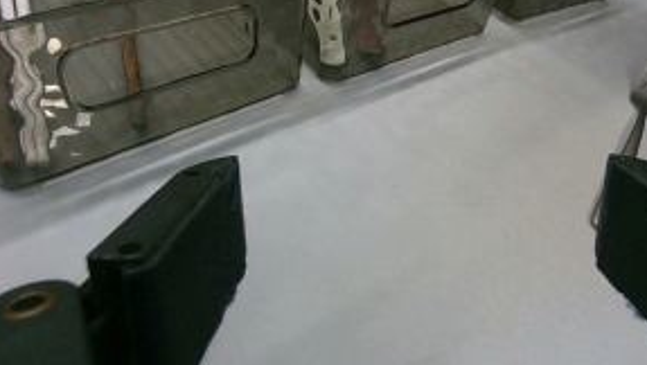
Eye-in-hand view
Q1. Which one is less deep in the scene, the spot at pixel (x=440, y=294) or the fork near (x=643, y=104)?
A. the fork near (x=643, y=104)
B. the spot at pixel (x=440, y=294)
A1. B

Q2. How far do you reckon the spot at pixel (x=224, y=25) is from the fork near (x=643, y=104)?
A. 0.172m
B. 0.290m
A2. B

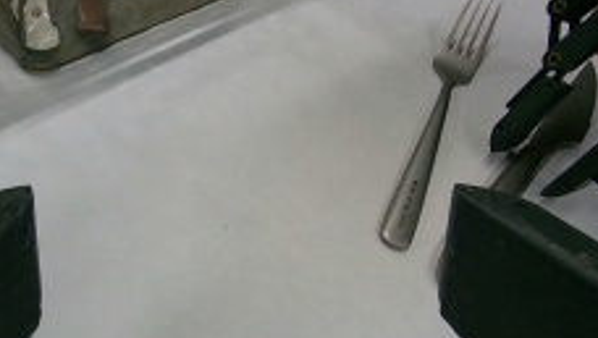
Q3. Which one is less deep in the scene, the fork near (x=434, y=127) or the spot at pixel (x=347, y=221)?
A. the spot at pixel (x=347, y=221)
B. the fork near (x=434, y=127)
A3. A

Q4. How far do you reckon the spot at pixel (x=224, y=218) is from the fork near (x=434, y=127)?
A. 0.034m
B. 0.017m
C. 0.066m
D. 0.128m
A4. D

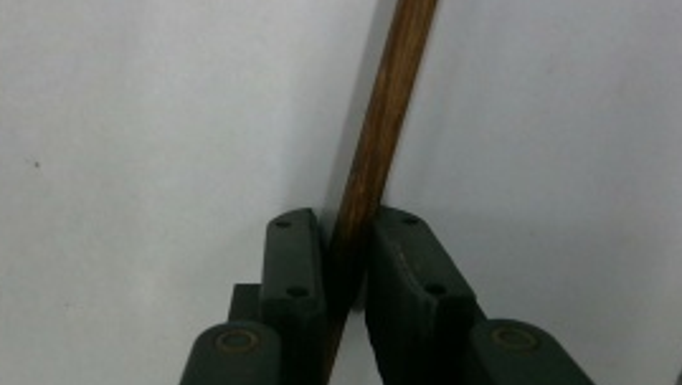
Q5. How far do you reckon the spot at pixel (x=90, y=272) is from the brown chopstick near (x=389, y=102)?
A. 0.068m
B. 0.350m
C. 0.117m
D. 0.203m
A5. A

